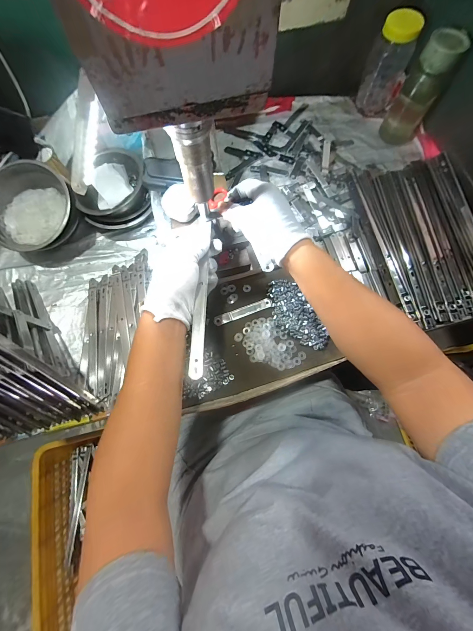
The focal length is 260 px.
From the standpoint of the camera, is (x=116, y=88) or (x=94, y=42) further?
(x=116, y=88)

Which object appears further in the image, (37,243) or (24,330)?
(37,243)

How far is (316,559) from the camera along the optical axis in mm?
194

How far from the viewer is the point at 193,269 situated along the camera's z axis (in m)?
0.32

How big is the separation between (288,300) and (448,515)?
0.985ft

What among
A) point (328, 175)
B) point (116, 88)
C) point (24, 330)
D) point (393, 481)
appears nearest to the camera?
point (116, 88)

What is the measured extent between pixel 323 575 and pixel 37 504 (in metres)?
0.87

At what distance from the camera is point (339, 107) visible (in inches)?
25.20

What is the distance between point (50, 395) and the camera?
0.40 m

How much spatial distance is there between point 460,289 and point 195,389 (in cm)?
51.2

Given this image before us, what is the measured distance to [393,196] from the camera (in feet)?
1.79

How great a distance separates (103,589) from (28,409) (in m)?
0.32

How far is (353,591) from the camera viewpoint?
173 mm

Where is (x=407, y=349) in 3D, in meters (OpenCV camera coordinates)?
(0.185, 0.037, 0.279)

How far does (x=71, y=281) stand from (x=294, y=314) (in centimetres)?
44.2

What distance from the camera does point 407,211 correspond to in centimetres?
53.4

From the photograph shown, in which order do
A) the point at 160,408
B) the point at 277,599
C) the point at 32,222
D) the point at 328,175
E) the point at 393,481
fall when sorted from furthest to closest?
the point at 328,175
the point at 32,222
the point at 160,408
the point at 393,481
the point at 277,599

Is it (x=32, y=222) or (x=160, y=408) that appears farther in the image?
(x=32, y=222)

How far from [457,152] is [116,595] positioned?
836 millimetres

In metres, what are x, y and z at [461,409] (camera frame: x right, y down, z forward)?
(0.215, 0.090, 0.246)

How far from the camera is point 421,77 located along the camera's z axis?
497 mm

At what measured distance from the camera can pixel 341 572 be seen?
0.605ft

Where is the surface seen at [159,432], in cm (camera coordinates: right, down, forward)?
(-8.3, 12.6, 27.8)
